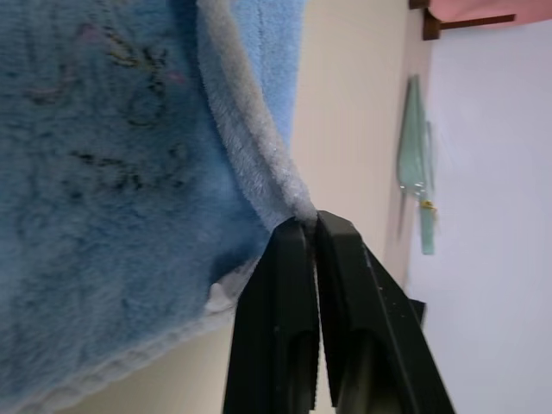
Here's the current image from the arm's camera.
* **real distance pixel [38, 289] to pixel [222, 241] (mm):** 50
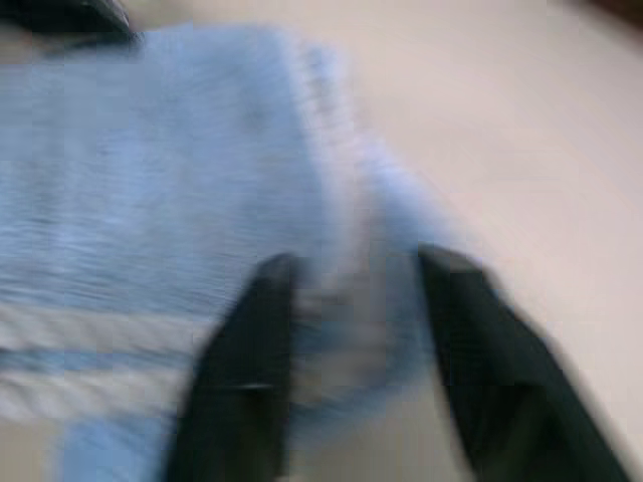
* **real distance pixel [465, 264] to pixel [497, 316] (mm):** 16
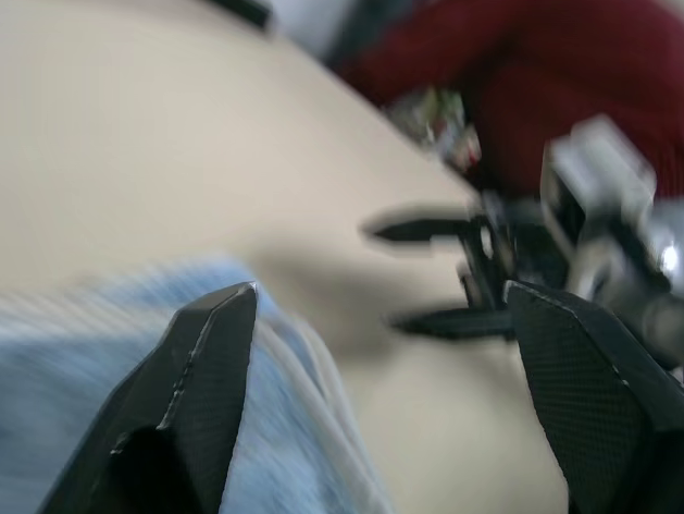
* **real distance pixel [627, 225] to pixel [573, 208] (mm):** 23
